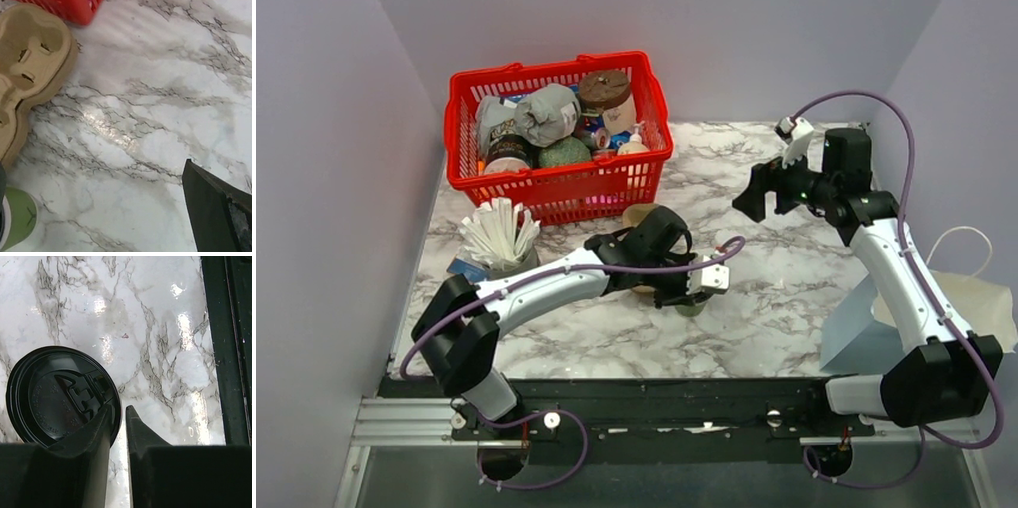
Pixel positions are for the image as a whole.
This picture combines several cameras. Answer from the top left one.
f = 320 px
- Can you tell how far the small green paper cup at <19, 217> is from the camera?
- 12.3 in
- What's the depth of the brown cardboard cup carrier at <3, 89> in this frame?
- 13.7 in
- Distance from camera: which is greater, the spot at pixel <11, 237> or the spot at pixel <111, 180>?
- the spot at pixel <111, 180>
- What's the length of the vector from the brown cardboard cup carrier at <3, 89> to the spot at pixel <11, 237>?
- 6.3 in
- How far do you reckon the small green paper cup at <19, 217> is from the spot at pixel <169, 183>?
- 6.8 in
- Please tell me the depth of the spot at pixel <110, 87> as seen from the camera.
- 16.0 in
